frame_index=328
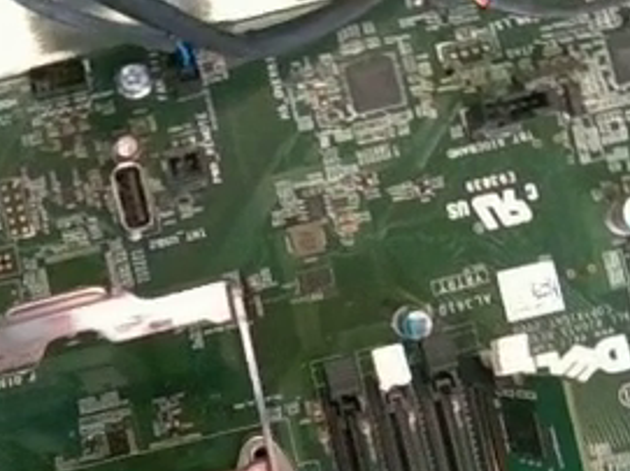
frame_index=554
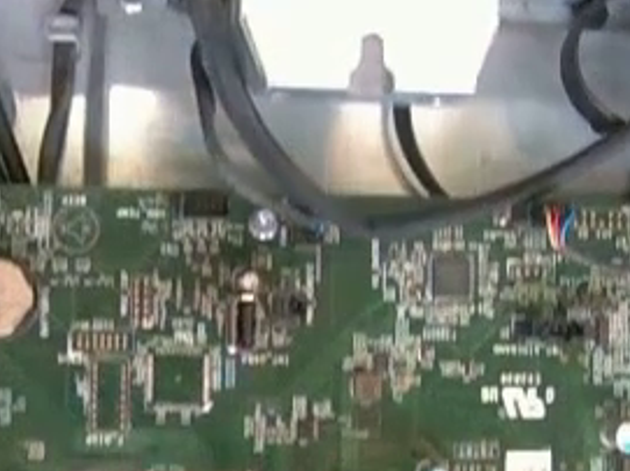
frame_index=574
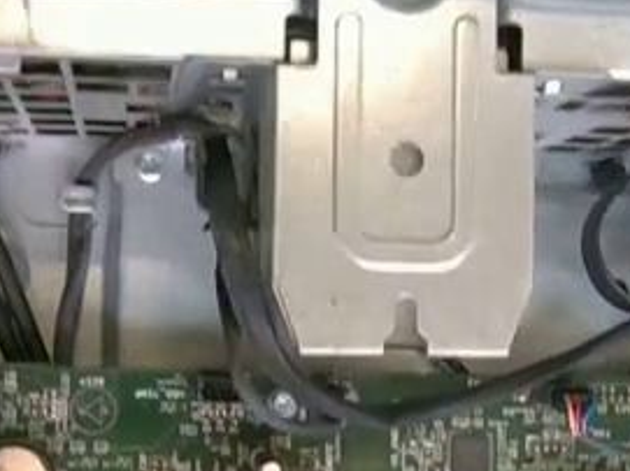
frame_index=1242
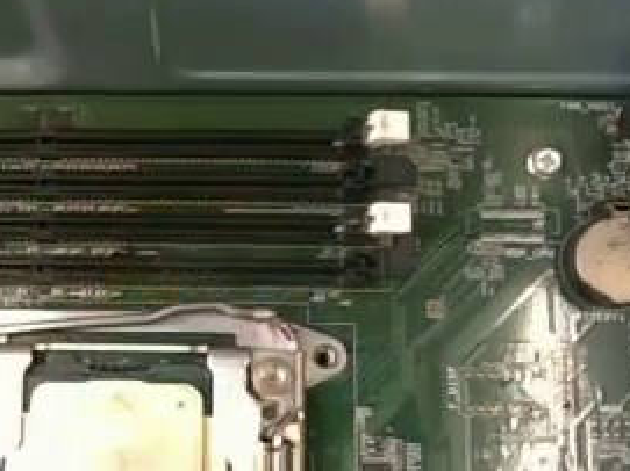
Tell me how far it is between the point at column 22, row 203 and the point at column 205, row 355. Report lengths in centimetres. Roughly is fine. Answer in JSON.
{"result_cm": 6}
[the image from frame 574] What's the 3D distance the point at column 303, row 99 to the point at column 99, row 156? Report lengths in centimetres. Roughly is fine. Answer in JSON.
{"result_cm": 9}
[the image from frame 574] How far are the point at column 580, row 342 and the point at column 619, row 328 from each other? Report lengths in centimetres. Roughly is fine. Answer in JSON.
{"result_cm": 3}
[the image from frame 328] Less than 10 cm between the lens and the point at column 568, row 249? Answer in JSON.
{"result": false}
